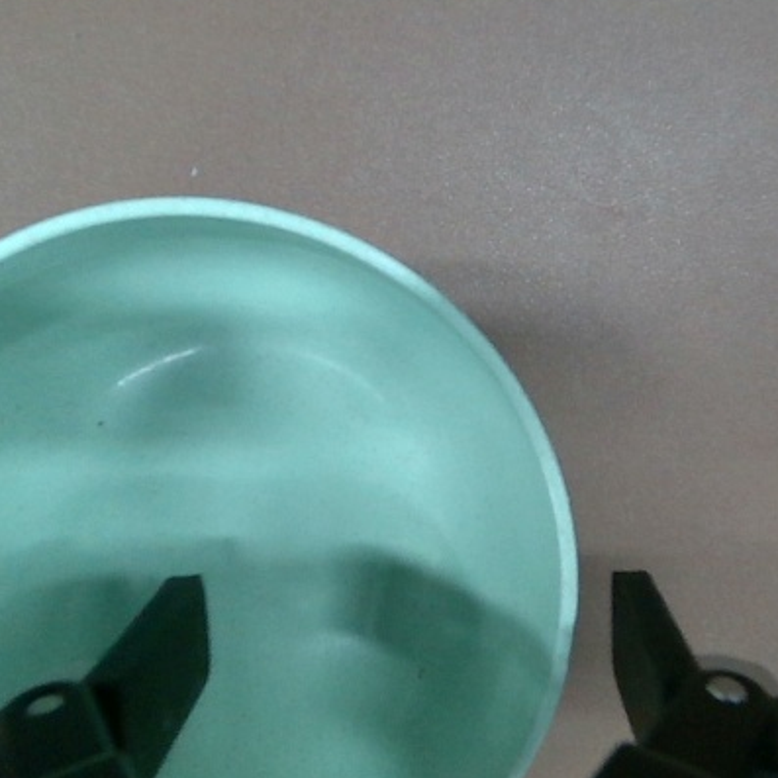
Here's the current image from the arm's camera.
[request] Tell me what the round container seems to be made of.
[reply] It seems to be made of smooth, slightly speckled plastic or a similar material.
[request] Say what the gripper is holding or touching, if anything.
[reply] Nothing clearly; its jaws are open
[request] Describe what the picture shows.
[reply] An empty, pale green round bowl sits on a plain brownish-grey surface, with the two dark jaws of an open gripper at the bottom of the view.
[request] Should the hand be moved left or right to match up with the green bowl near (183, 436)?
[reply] left
